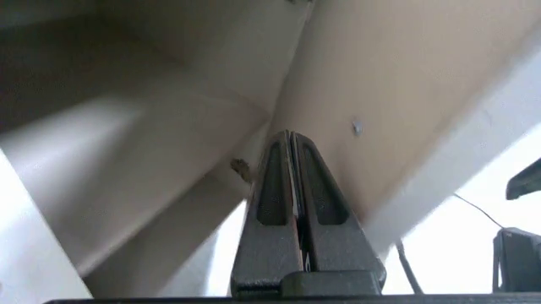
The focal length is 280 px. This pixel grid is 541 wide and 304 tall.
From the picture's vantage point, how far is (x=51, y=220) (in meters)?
0.26

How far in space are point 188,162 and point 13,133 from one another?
0.20 meters

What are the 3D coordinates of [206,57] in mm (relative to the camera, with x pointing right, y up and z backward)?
(-110, 175, -486)

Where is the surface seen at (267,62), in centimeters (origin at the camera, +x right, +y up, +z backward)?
(-0.2, 14.6, -43.1)

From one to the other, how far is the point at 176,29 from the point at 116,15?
0.16 m

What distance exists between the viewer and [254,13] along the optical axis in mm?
400

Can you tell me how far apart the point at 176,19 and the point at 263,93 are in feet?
0.67

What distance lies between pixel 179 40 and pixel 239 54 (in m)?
0.13

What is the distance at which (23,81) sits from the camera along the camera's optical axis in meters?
0.39

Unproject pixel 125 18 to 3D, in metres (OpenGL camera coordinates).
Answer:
(-0.280, 0.270, -0.534)

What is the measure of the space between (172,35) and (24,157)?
1.024ft

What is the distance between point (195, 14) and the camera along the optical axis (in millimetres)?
453

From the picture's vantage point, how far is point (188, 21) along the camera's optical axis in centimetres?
46.6

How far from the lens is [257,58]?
435 mm

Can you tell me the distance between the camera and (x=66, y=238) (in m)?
0.26

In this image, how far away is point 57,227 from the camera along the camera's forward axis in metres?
0.26

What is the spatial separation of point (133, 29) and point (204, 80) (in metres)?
0.19

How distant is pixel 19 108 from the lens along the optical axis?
350mm
